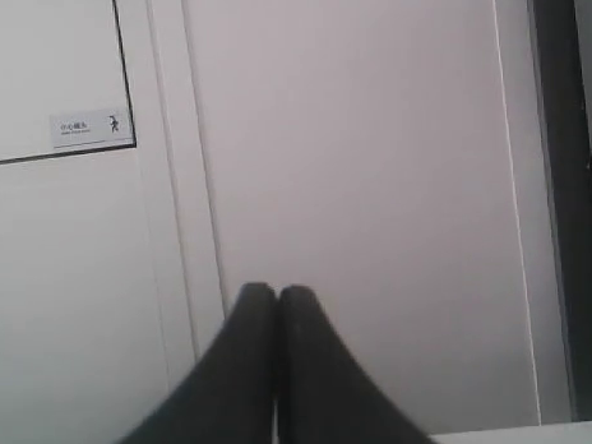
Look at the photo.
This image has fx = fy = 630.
<question>Tell me the distance from the viewpoint to pixel (231, 306).</question>
<answer>1211 mm</answer>
<question>Tell me the distance from the viewpoint to pixel (17, 299).</question>
<answer>1243 mm</answer>
<question>Tell me the distance from the viewpoint to pixel (323, 47).</question>
<answer>1122 mm</answer>
<question>Tell me the distance from the viewpoint to pixel (70, 421).</question>
<answer>1282 mm</answer>
<question>Tell me the distance from the viewpoint to pixel (378, 320).</question>
<answer>1199 mm</answer>
<question>Tell me the distance from the viewpoint to pixel (311, 203).</question>
<answer>1166 mm</answer>
